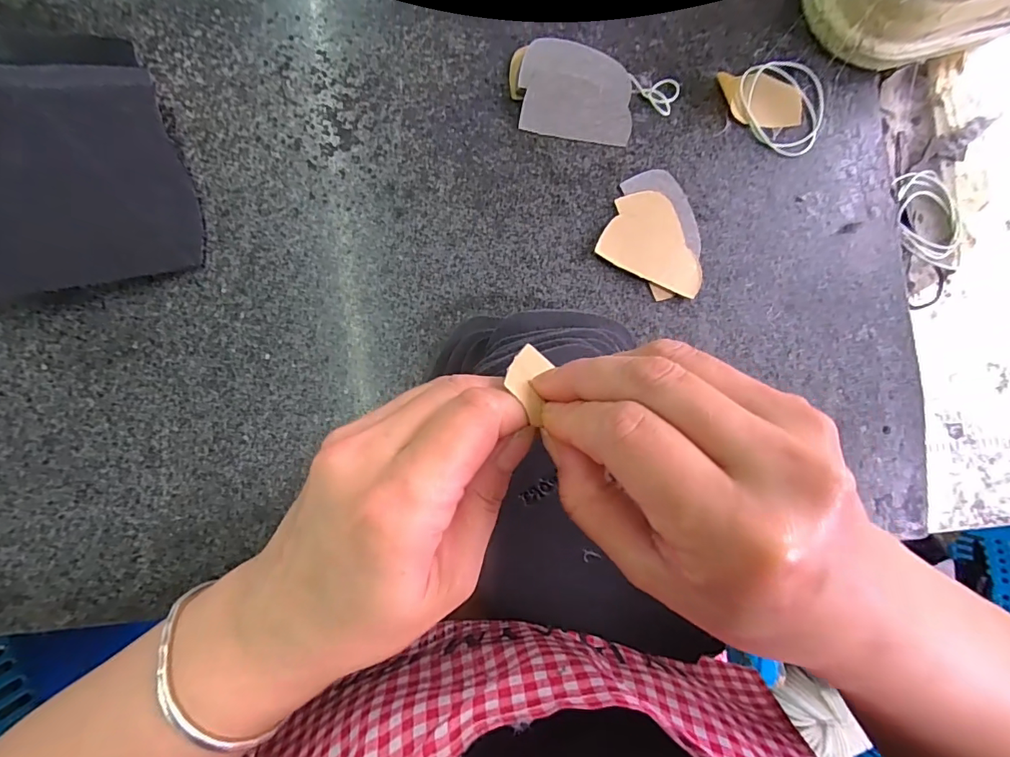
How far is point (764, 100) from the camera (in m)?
0.306
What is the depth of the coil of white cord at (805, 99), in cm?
31.6
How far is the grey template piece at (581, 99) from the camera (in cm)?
30.0
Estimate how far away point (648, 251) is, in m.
0.301
